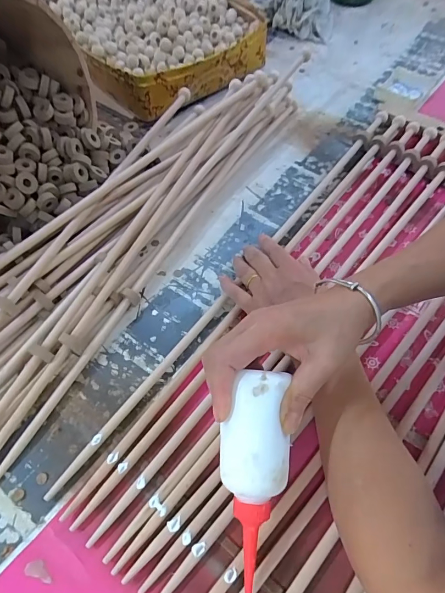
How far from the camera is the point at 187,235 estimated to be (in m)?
0.52

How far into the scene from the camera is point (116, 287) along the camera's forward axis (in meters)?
0.45

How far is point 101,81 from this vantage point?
66.6 cm

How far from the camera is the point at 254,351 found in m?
0.28

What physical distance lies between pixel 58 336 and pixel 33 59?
15.15 inches

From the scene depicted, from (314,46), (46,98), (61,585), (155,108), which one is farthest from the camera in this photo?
(314,46)

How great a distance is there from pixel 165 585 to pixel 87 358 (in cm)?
23.5

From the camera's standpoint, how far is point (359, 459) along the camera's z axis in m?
0.29

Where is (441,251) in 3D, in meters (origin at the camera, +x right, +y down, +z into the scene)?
(0.175, -0.031, 0.323)

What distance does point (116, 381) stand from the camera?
1.298ft

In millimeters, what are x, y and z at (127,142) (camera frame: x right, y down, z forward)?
(-145, -219, 590)

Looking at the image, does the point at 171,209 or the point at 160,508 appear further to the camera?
the point at 171,209

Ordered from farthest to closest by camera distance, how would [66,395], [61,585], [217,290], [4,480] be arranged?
[217,290]
[66,395]
[4,480]
[61,585]

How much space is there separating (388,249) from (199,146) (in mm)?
287

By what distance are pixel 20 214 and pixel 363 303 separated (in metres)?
0.42

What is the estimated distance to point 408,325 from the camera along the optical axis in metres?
0.44

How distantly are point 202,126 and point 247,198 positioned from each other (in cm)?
11.2

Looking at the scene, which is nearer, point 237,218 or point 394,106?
point 237,218

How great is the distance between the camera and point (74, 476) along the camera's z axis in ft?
1.09

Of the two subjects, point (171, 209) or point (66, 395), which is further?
point (171, 209)

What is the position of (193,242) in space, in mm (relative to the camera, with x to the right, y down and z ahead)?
(-42, -64, 517)

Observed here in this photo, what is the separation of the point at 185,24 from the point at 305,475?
695 mm

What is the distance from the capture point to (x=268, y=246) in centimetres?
46.9
